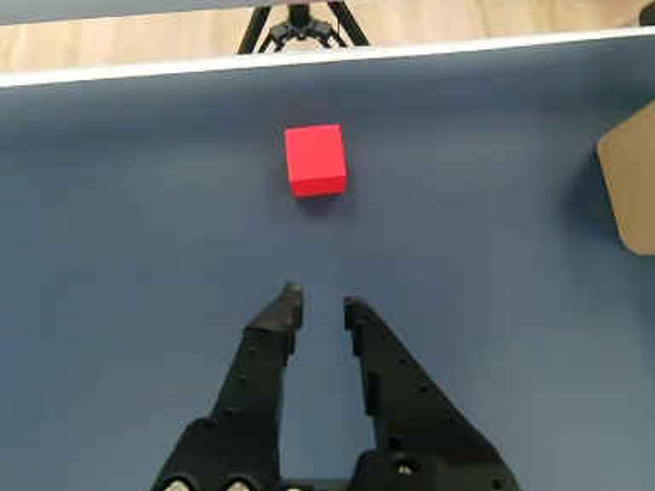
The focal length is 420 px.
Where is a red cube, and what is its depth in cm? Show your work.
Location: (314, 147)
Endpoints: (312, 126), (319, 194)
Size in the image = sqrt((319 - 312)^2 + (194 - 126)^2) = 68 px
Physical size: about 3.9 cm
Depth = focal length * physical size / size in the image = 420 * 3.9 / 68 = 24.1 cm
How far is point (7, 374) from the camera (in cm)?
23.5
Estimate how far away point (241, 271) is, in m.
0.243
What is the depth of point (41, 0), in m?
0.202
